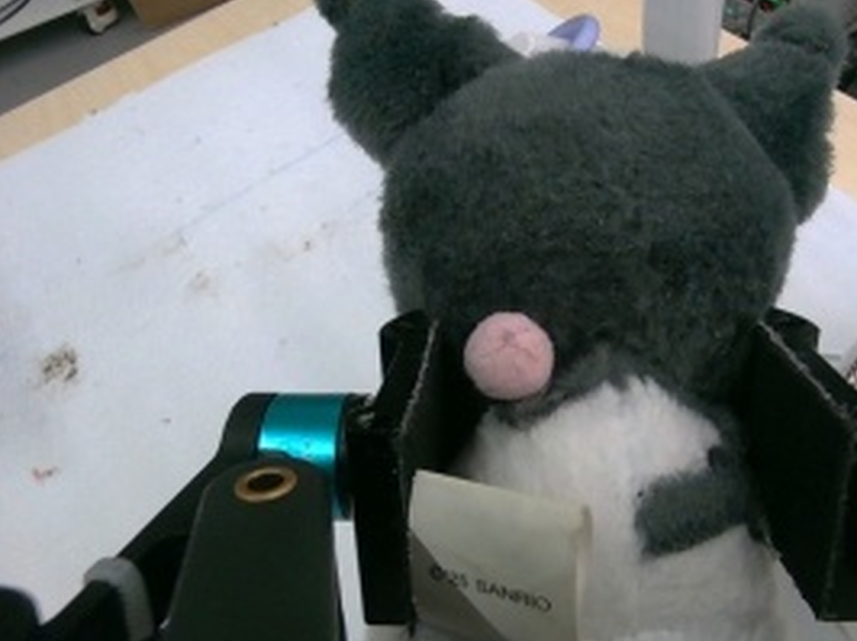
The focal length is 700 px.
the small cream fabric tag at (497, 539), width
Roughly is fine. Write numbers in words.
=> two centimetres
